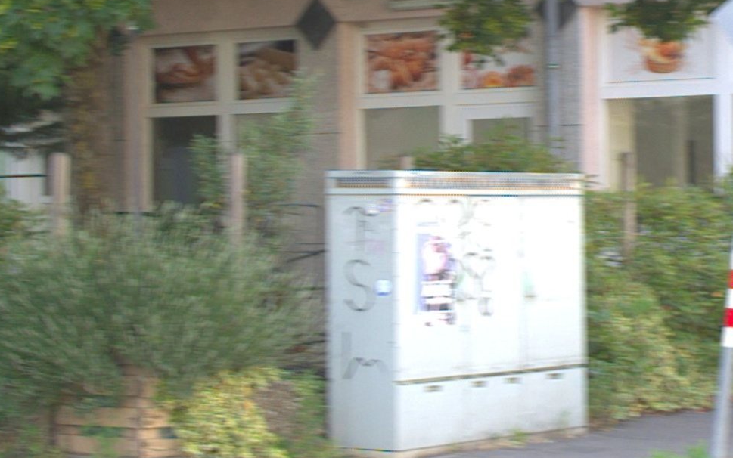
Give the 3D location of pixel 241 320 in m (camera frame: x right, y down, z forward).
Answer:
(-0.68, 0.49, 14.06)

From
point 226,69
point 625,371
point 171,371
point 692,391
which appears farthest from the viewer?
point 226,69

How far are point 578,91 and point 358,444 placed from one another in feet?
28.4

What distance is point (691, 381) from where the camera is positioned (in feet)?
58.3

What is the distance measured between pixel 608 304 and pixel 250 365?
11.8ft

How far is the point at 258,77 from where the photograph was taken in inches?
1011

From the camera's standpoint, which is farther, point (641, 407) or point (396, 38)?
point (396, 38)

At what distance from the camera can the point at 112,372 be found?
45.6 feet

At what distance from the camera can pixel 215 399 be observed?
14.1m

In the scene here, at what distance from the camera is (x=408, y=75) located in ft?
80.5

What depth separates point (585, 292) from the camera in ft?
52.6

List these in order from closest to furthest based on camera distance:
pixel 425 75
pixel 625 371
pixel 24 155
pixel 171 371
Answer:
1. pixel 171 371
2. pixel 625 371
3. pixel 425 75
4. pixel 24 155

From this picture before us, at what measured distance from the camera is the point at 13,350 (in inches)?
564

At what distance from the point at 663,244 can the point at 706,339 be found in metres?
0.73

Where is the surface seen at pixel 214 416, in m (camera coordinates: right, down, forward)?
(-0.83, 1.02, 14.19)

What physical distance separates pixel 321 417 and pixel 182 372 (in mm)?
1040

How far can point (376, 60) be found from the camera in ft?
81.0

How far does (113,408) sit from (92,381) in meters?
0.24

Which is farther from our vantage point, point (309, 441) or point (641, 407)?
point (641, 407)

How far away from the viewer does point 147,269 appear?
13.9 meters

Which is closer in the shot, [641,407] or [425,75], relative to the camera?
[641,407]

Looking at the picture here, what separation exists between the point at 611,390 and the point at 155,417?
3.58 metres

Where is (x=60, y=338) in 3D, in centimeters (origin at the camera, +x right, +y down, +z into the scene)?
(-164, 59, 1395)
